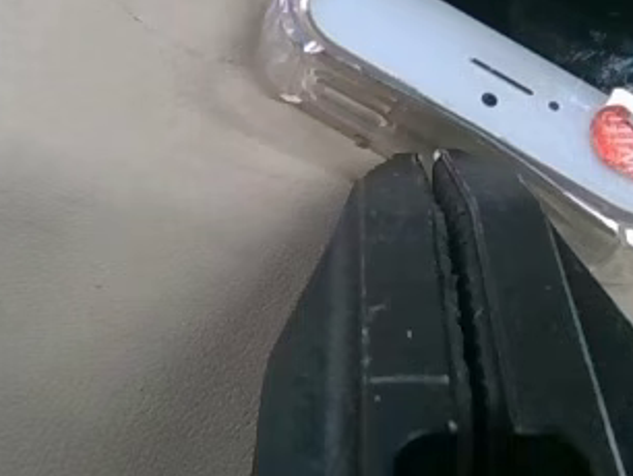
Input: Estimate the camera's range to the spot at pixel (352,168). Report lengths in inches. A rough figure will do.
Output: 4 inches
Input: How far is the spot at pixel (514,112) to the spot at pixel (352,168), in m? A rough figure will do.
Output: 0.02 metres
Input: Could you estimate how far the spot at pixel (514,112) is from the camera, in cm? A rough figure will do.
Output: 11 centimetres
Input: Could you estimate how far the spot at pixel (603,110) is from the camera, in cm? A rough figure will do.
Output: 11 centimetres
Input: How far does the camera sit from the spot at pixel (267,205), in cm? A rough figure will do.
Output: 10 centimetres
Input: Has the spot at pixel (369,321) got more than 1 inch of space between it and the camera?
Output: Yes
